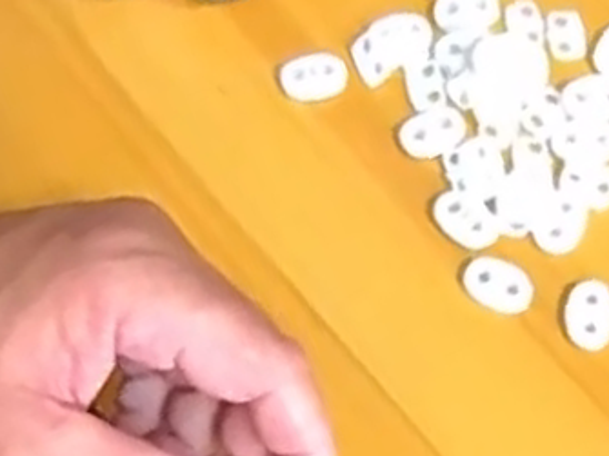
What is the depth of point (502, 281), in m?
0.412
